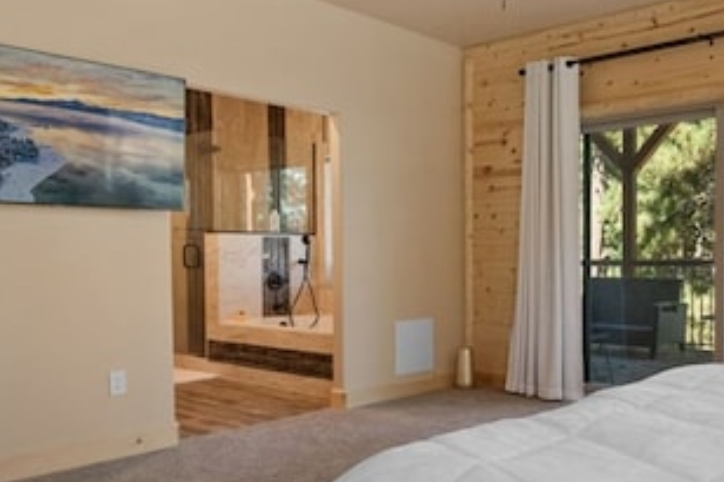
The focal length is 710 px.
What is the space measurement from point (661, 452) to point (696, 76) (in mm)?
3584

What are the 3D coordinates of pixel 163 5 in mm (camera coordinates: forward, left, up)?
(4150, 1010, 1245)

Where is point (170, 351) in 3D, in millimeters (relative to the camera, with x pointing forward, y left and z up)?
(4148, 1010, -620)

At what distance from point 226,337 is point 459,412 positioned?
121 inches

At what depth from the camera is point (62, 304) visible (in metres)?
3.79

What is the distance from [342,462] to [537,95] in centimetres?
289

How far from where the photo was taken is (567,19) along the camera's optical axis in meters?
4.86

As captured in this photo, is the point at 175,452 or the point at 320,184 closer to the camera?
the point at 175,452

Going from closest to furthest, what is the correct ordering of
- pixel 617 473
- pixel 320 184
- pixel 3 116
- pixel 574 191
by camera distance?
pixel 617 473 < pixel 3 116 < pixel 574 191 < pixel 320 184

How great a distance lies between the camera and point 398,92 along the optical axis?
5244mm

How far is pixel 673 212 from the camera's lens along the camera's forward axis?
4467mm

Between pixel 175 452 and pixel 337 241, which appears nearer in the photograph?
pixel 175 452

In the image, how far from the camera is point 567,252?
4736 millimetres

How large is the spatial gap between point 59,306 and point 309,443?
141 cm

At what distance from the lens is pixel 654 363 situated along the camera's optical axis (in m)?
4.59

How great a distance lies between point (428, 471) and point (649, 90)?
389 centimetres

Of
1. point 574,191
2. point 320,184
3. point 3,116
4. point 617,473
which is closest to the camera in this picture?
point 617,473

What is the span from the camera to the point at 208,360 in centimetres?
716

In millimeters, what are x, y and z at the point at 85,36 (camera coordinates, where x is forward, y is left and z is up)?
(3885, 1304, 993)

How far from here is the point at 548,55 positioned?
5077 millimetres

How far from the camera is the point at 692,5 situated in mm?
4264

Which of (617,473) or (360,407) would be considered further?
(360,407)

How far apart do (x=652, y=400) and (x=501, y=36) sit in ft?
13.3
